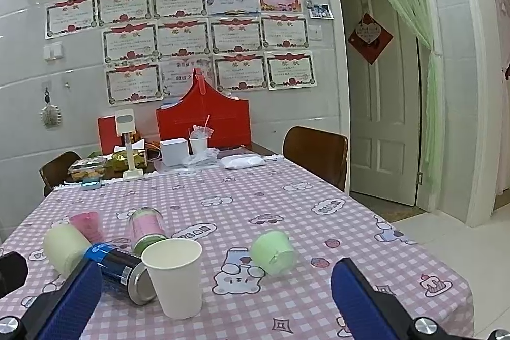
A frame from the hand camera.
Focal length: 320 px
- Before I do anything, I need to know how wide the small light green cup at (x=271, y=252) is. (in millimeters) A rough figure will do.
- Looks like 58mm.
